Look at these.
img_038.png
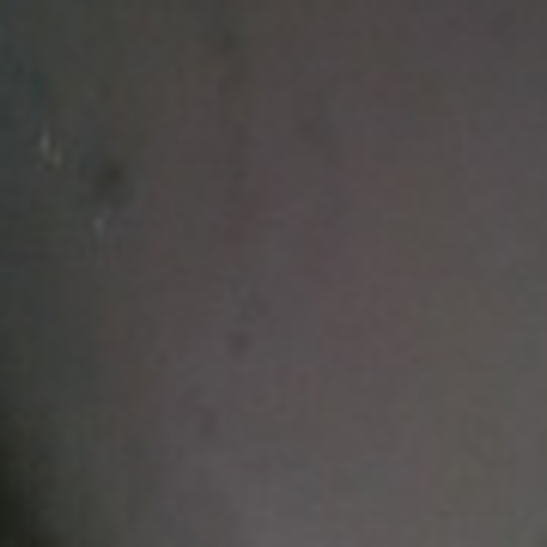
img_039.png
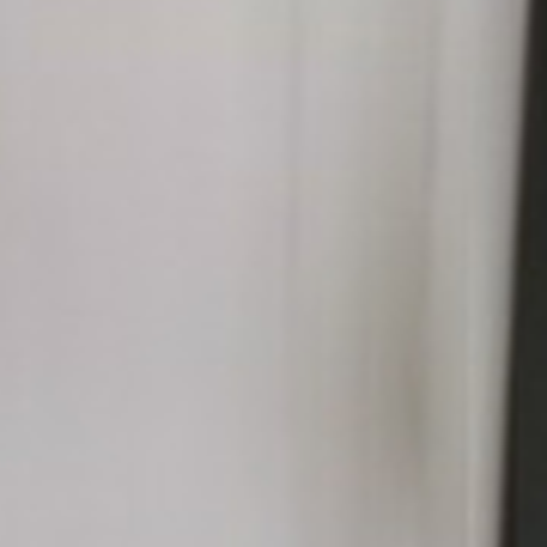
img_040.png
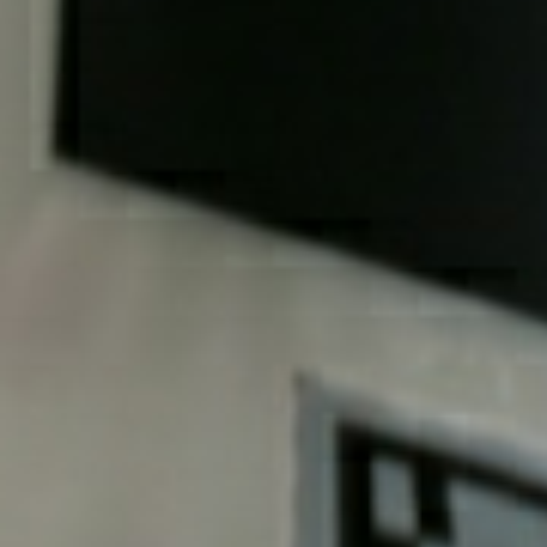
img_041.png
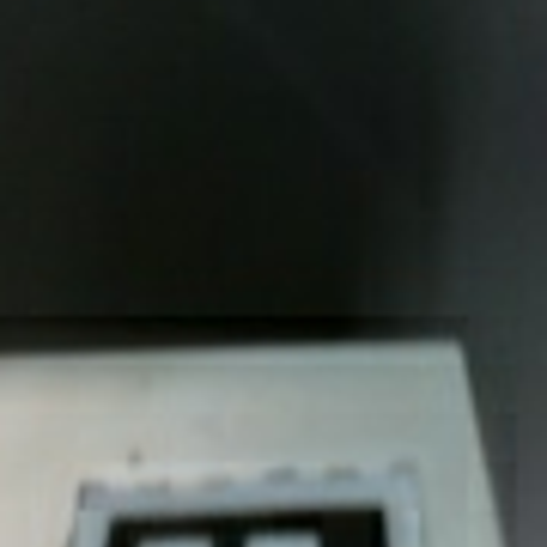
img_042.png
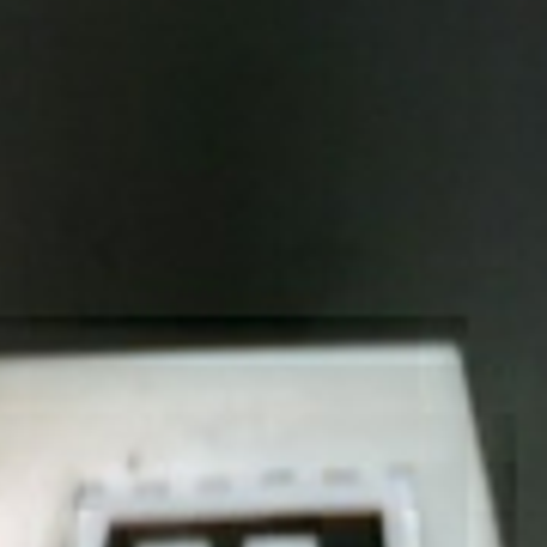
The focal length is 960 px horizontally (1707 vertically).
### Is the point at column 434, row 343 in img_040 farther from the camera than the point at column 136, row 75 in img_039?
nope

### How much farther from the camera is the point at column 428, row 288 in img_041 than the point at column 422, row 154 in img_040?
0.9 inches

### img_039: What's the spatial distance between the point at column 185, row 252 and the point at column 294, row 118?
1.1 inches

